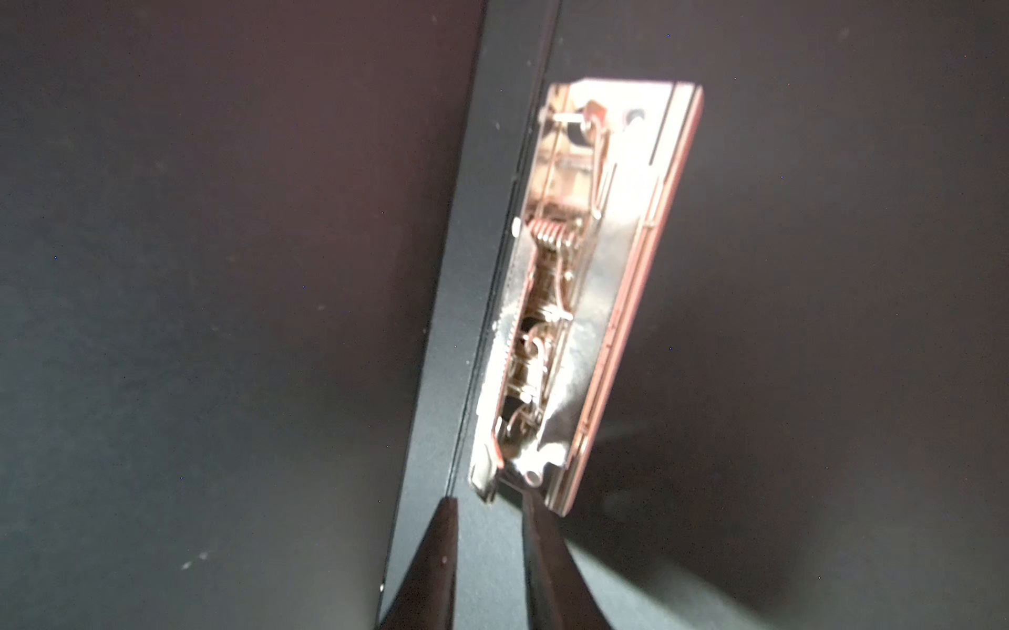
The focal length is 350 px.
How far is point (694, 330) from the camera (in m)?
0.08
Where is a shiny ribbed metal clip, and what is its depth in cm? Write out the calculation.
Position in the image: (615, 127)
Endpoints: (499, 482), (630, 81)
Size in the image = √((630 − 499)² + (482 − 81)²) = 422 px
Real size ≈ 9.6 cm
Distance from the camera = focal length × real size / size in the image = 350 × 9.6 / 422 = 8.0 cm
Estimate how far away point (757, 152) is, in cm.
6.8
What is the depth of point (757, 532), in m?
0.08
